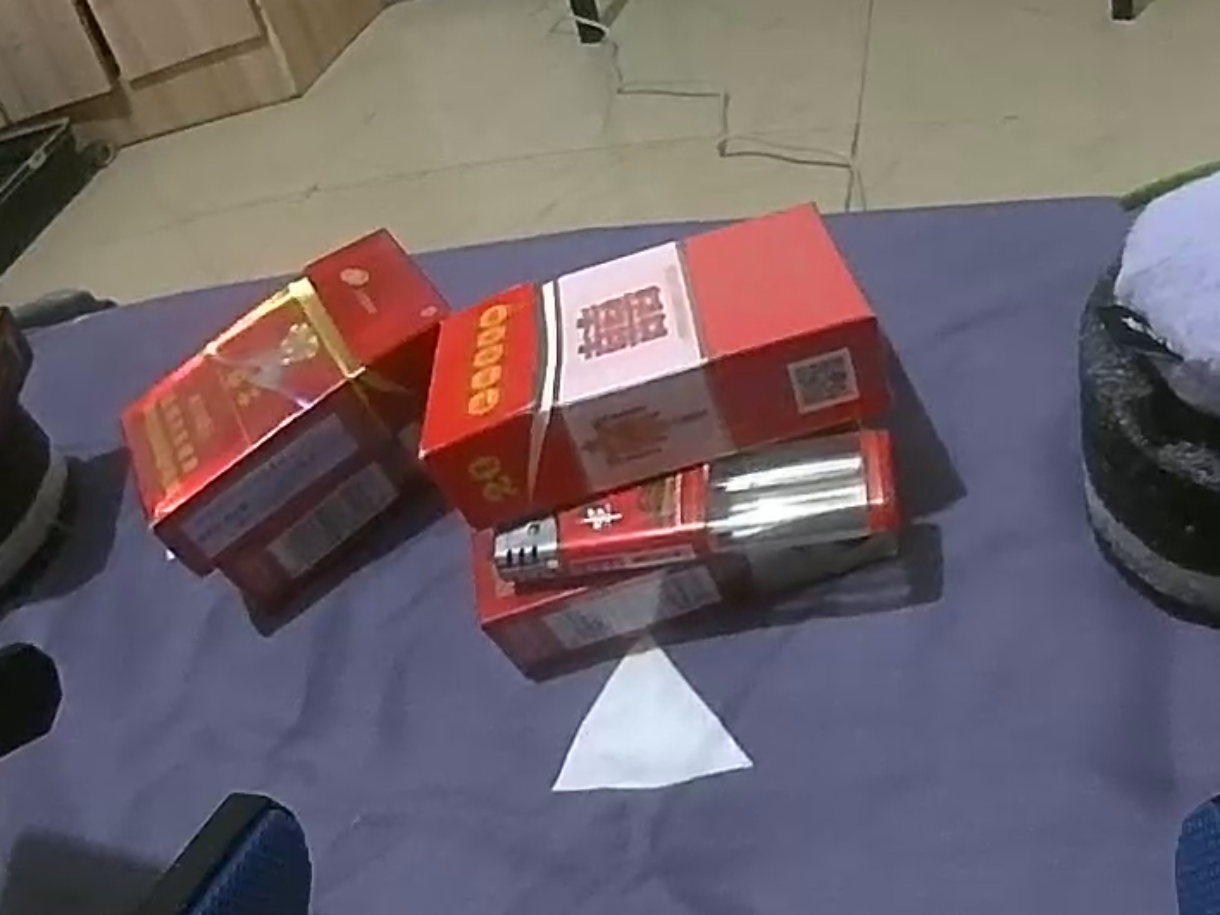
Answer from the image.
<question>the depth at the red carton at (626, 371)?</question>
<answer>Roughly 19.4 centimeters.</answer>
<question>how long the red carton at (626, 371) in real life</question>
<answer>Around 8.3 centimeters, longest side.</answer>
